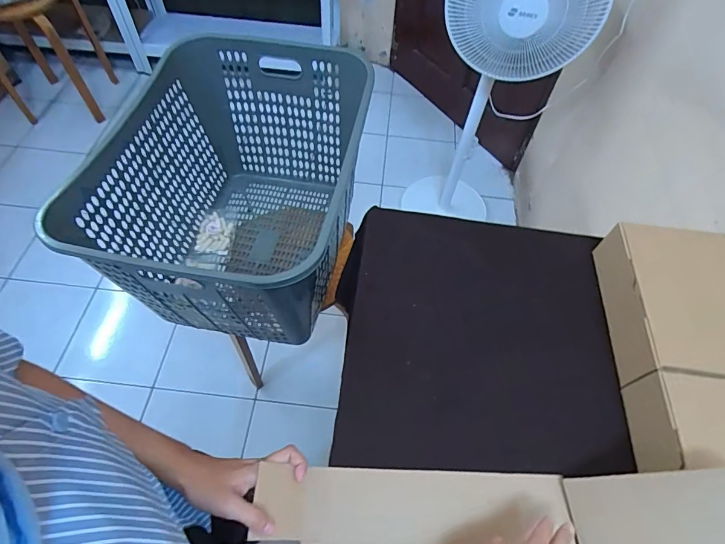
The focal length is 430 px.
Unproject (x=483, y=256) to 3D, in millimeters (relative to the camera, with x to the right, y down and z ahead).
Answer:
(176, -22, 620)

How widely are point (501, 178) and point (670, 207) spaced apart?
71.3 cm

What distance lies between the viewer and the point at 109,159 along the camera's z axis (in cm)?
74.7

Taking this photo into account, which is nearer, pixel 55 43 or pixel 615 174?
pixel 615 174

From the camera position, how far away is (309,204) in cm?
108.6

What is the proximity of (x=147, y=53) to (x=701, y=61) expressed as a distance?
211.5cm

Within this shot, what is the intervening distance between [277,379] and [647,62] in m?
1.274

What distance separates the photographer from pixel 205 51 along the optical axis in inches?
34.82

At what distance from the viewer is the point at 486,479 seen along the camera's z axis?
18.20 inches

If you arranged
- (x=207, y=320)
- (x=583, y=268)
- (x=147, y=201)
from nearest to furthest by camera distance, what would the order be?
(x=583, y=268) < (x=207, y=320) < (x=147, y=201)

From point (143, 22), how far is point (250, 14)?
60.0cm

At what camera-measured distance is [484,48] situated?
1.035 m

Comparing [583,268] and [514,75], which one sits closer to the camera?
[583,268]

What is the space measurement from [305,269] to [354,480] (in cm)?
26.2

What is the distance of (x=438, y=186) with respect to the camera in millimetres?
1694

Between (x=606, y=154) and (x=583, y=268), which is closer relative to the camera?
(x=583, y=268)

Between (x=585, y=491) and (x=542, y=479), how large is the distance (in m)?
0.042

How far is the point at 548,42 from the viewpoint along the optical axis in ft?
3.217

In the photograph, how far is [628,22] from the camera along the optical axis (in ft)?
3.135

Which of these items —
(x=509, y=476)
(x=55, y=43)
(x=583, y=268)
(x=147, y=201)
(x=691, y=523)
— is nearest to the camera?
(x=691, y=523)

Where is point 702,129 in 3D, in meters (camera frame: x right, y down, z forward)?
(0.844, -0.353, 1.063)

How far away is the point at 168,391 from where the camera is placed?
1260 millimetres

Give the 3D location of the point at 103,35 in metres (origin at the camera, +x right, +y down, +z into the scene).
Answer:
(-1.267, -1.158, 2.094)
